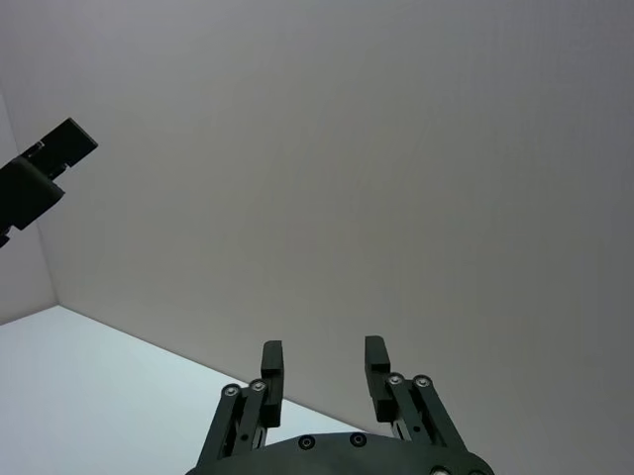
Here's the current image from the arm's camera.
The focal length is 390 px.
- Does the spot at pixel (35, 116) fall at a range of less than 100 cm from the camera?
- Yep
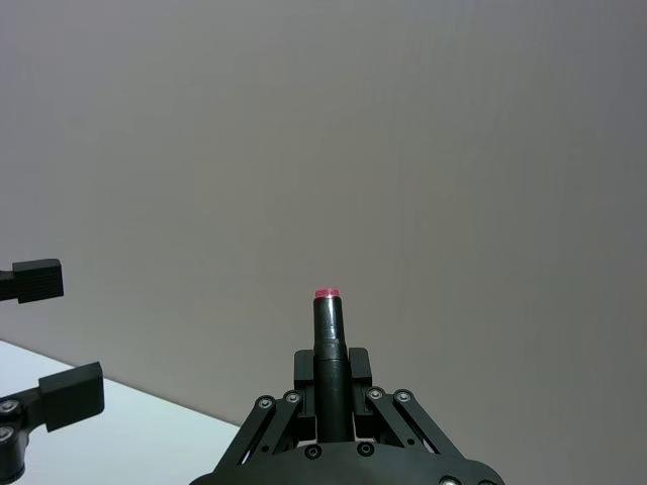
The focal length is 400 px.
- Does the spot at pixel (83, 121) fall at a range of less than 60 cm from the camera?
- Yep
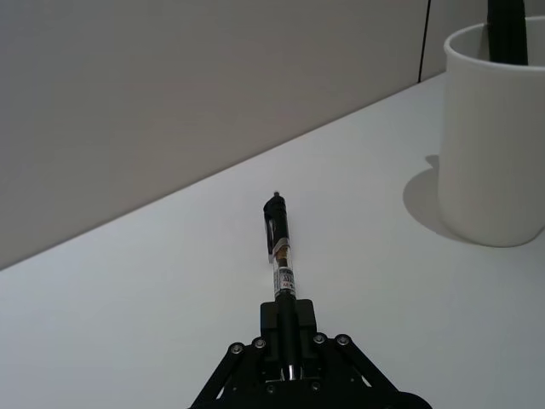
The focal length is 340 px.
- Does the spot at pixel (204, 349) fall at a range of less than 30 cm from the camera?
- Yep
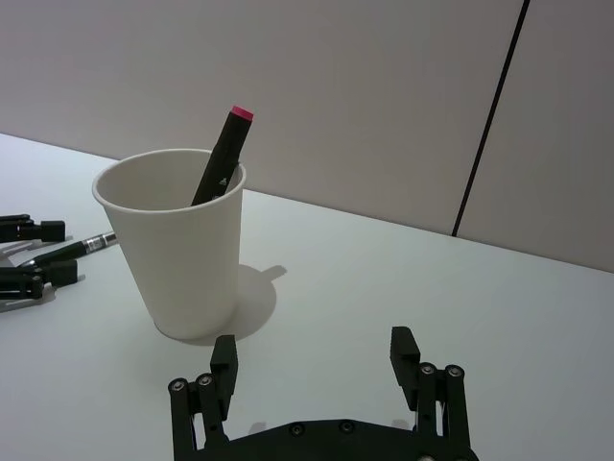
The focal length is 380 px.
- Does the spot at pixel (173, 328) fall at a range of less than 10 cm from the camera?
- Nope
